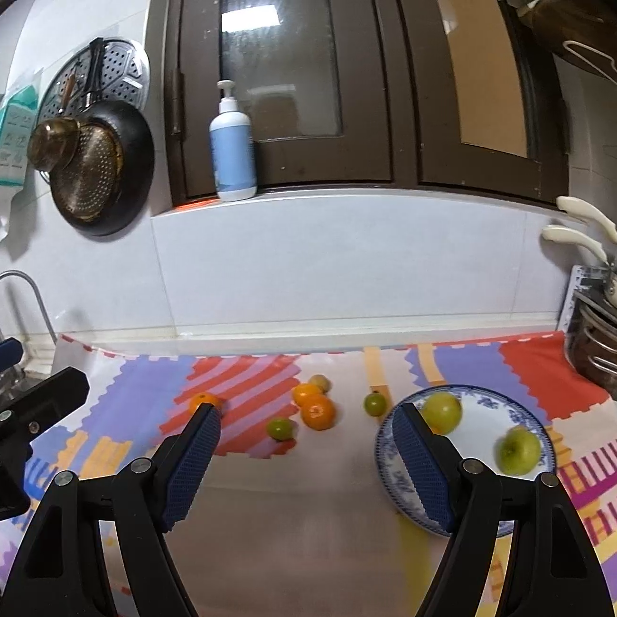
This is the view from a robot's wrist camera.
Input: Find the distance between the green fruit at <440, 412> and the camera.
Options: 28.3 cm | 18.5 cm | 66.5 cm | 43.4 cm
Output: 28.3 cm
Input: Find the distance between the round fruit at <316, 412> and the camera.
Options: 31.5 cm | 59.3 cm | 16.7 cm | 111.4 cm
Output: 31.5 cm
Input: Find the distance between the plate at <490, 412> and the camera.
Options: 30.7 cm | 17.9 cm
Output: 30.7 cm
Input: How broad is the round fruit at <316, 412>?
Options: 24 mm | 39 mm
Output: 39 mm
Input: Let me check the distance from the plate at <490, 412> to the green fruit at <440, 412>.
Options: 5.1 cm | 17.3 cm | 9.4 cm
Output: 9.4 cm
